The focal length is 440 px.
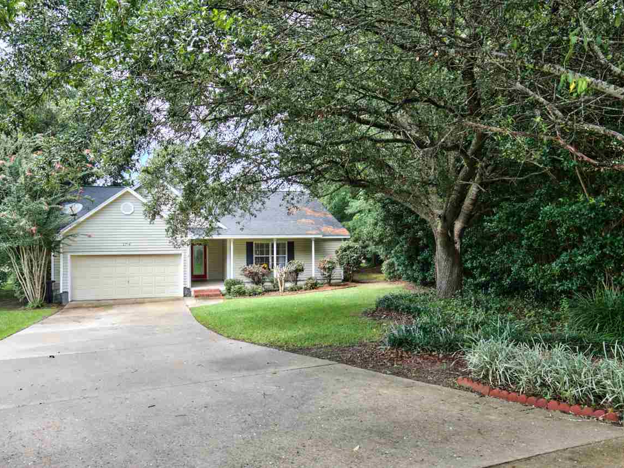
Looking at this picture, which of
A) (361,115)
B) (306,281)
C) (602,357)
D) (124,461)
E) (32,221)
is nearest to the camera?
(124,461)

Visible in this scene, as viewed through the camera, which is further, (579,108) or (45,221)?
(45,221)

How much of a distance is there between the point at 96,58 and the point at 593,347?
729cm

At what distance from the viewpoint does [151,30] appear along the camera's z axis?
188 inches

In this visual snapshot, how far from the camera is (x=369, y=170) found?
35.9 feet

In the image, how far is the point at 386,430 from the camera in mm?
4109

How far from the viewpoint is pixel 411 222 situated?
565 inches

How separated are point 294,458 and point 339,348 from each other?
419cm

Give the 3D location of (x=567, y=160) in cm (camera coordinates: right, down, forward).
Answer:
(466, -134, 800)

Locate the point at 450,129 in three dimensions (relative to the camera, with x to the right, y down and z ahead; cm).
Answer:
(204, -155, 647)

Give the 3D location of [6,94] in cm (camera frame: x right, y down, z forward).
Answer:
(-405, -186, 585)

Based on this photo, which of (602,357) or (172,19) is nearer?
(172,19)

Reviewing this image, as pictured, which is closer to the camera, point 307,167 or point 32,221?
point 307,167

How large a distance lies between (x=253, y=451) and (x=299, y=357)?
3458mm

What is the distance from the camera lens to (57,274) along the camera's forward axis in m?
16.7

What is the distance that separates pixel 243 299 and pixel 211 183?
28.0 ft

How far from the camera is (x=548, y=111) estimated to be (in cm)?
544

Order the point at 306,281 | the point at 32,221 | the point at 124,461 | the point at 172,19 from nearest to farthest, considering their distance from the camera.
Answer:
1. the point at 124,461
2. the point at 172,19
3. the point at 32,221
4. the point at 306,281

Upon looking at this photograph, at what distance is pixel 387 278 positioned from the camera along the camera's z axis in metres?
20.6

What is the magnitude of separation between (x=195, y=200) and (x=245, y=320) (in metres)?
3.80

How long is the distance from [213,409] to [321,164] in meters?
5.87

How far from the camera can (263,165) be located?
30.5 feet

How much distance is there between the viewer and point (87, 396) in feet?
17.8
